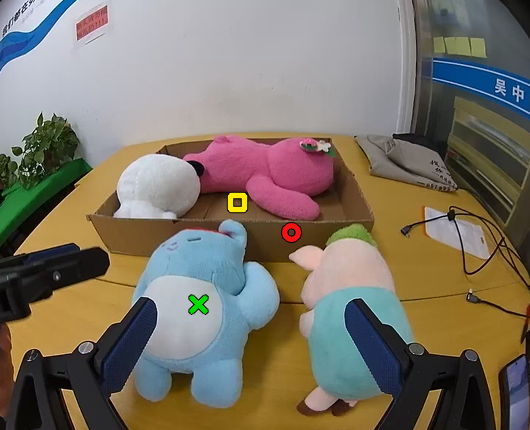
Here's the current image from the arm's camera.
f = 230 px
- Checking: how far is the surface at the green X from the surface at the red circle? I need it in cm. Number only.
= 15.4
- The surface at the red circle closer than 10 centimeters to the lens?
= no
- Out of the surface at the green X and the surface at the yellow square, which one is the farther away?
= surface at the yellow square
